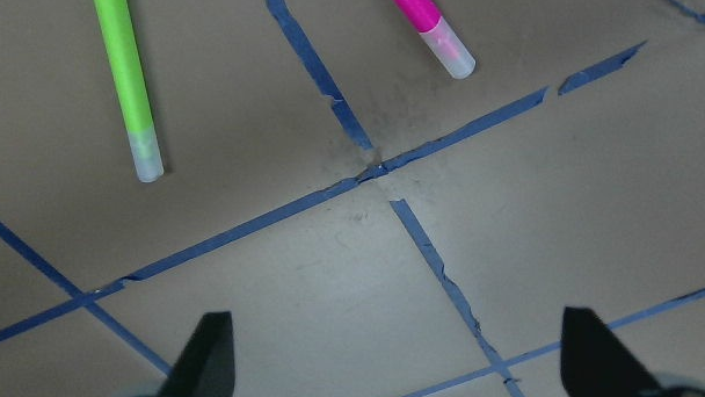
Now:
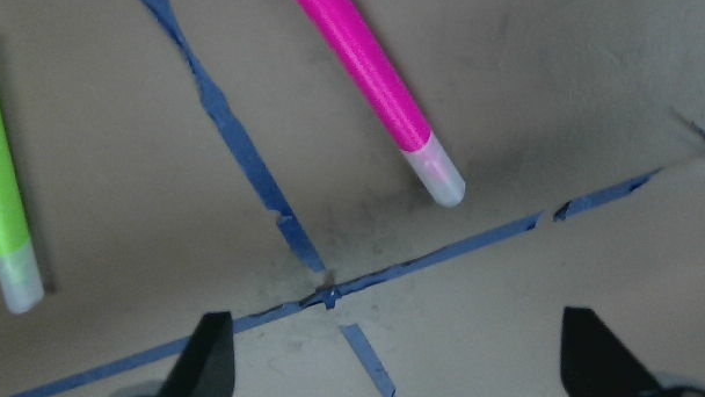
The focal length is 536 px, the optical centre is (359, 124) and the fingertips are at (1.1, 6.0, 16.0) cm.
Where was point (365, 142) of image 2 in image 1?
[391, 31]
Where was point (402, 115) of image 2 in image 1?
[415, 0]
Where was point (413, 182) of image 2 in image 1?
[433, 64]
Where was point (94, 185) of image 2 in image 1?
[196, 80]
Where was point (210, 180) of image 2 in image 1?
[278, 71]
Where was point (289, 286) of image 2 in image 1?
[345, 163]
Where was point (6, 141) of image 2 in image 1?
[135, 44]
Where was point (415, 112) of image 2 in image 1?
out of view
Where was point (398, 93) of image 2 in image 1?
out of view
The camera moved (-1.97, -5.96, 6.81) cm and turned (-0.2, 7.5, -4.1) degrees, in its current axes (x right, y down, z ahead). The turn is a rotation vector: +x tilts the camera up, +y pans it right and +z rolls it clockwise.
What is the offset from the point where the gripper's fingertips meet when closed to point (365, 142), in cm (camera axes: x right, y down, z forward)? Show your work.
Same point in image 1: (391, 31)
Lens distortion: small
Corrected for the turn = (391, 31) rotated by (0.2, -7.5, 4.1) degrees = (327, 29)
Shift in y = 29 − 142 = -113 px
Pixels from centre = 29 − 124 = -95 px
Depth = (focal length × move down − pixels from centre × move ahead) / shift = (536 × (-5.96) − (-95) × 6.81) / (-113) = (-3194.56 − (-646.95)) / (-113) = -2547.61 / (-113) = 22.5 cm
Right of the camera = (x − centre x) × depth / focal length = (365 − 359) × 22.5 / 536 = 0.3 cm
Down from the camera = (y − centre y) × depth / focal length = (142 − 124) × 22.5 / 536 = 0.8 cm
Offset = (right, down, depth) − fingertips = (0.3, 0.8, 22.5) − (1.1, 6.0, 16.0) = (-0.8, -5.2, 6.5) cm
Between the fingers? no
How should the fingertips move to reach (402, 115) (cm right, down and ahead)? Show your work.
Same point in image 1: (415, 0)
Lens distortion: small
Corrected for the turn = (415, 0) rotated by (0.2, -7.5, 4.1) degrees = (353, 1)
Shift in y = 1 − 115 = -114 px
Pixels from centre = 1 − 124 = -123 px
Depth = (focal length × move down − pixels from centre × move ahead) / shift = (536 × (-5.96) − (-123) × 6.81) / (-114) = (-3194.56 − (-837.63)) / (-114) = -2356.93 / (-114) = 20.7 cm
Right of the camera = (x − centre x) × depth / focal length = (402 − 359) × 20.7 / 536 = 1.7 cm
Down from the camera = (y − centre y) × depth / focal length = (115 − 124) × 20.7 / 536 = -0.3 cm
Offset = (right, down, depth) − fingertips = (1.7, -0.3, 20.7) − (1.1, 6.0, 16.0) = (0.6, -6.3, 4.7) cm
Between the fingers? no
